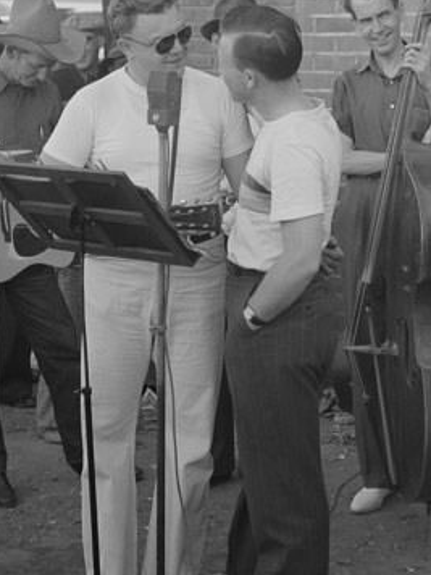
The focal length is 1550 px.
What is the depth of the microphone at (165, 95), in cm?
445.7
